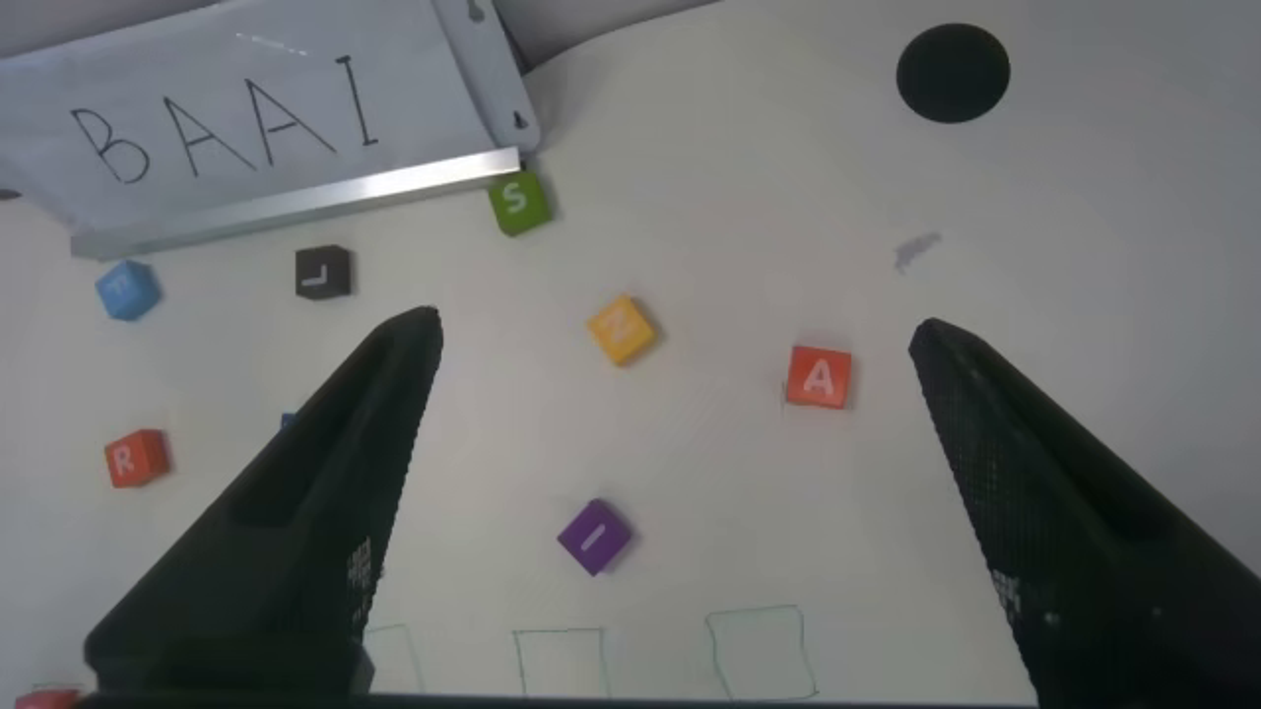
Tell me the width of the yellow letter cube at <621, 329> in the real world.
2.7 cm
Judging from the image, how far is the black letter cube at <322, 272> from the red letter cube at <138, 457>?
17.3 cm
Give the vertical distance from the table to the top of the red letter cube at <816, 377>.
1.5 cm
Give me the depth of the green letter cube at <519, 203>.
37.8 cm
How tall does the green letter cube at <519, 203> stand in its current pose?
1.8 cm
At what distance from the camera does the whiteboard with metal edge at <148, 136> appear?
37.5 cm
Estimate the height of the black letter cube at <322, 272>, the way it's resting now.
1.8 cm
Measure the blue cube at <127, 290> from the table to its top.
1.8 cm
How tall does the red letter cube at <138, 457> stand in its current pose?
1.7 cm
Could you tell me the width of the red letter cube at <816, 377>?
3.0 cm
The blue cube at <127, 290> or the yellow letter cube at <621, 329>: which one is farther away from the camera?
The blue cube
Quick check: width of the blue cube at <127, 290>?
3.5 cm
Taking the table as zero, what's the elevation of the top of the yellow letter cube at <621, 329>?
1.6 cm
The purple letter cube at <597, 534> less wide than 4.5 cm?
Yes
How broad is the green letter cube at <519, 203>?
3.1 cm
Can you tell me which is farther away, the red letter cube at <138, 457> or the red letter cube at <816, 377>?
The red letter cube at <138, 457>
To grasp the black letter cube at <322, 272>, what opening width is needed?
3.3 cm
